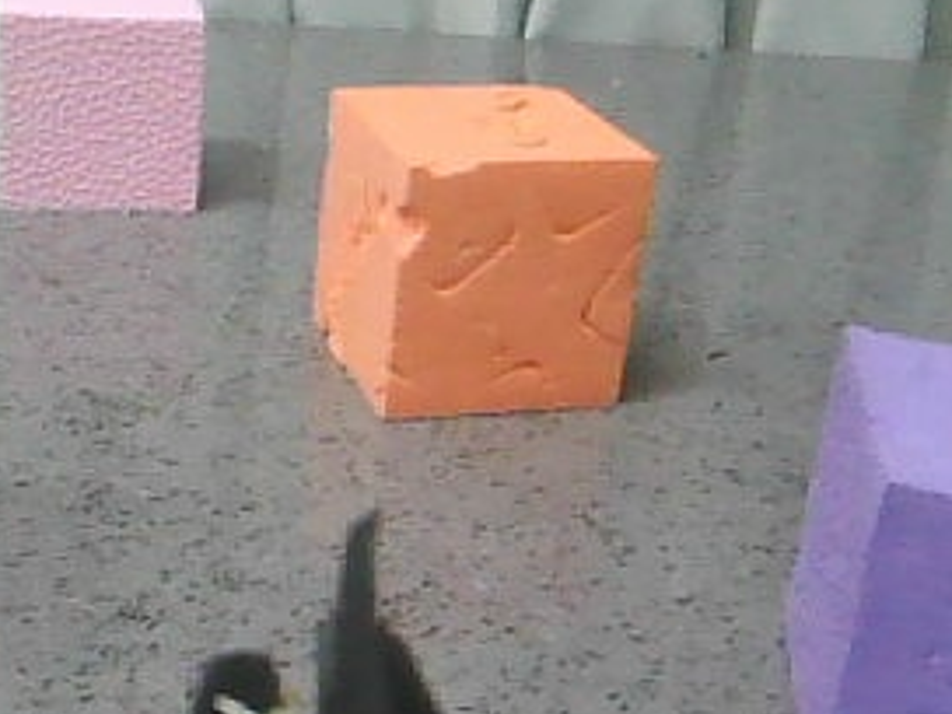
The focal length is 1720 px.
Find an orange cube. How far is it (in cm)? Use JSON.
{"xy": [481, 204], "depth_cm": 37.7}
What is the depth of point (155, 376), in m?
0.410
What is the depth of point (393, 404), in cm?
39.2
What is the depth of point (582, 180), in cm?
38.1
